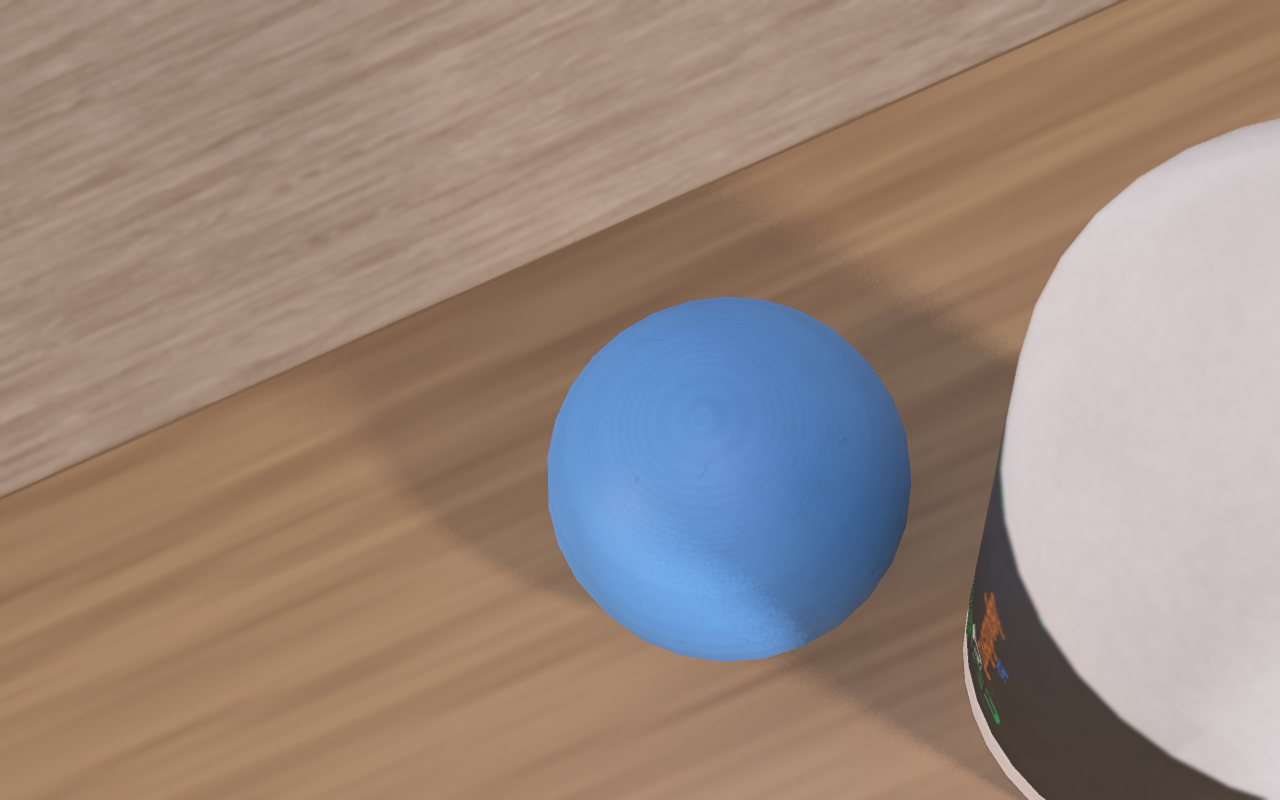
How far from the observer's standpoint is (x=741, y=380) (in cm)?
19.2

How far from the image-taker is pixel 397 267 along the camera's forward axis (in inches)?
52.77

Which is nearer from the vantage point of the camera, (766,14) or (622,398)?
(622,398)

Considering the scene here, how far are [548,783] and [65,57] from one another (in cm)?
148.4

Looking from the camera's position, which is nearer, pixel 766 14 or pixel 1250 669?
pixel 1250 669

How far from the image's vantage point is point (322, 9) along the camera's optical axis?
146.9 cm

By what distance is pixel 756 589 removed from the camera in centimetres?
19.2

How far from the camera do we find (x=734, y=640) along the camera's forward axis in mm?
200

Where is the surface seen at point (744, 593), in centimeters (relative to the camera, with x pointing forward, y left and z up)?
(19.2, -1.5, -2.7)

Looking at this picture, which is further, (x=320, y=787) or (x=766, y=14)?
(x=766, y=14)

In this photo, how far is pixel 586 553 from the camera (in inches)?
7.92

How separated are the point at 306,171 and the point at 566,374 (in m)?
1.207

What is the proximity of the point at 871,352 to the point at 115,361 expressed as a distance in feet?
4.083

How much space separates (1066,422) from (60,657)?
0.208m

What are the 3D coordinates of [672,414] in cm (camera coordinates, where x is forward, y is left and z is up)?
(19.2, -0.5, -0.2)

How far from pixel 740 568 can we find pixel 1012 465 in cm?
7.0

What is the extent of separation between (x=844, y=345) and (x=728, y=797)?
0.256 feet

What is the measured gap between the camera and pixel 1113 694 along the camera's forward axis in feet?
0.406

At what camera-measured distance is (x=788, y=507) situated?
0.620 feet

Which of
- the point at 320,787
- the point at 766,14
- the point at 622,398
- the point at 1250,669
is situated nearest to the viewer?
the point at 1250,669

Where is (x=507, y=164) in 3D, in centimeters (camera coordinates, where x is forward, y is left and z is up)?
(135.9, 13.1, 23.3)

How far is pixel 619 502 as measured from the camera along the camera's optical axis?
19.4cm

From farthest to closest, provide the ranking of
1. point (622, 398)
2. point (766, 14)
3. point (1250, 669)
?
point (766, 14) → point (622, 398) → point (1250, 669)
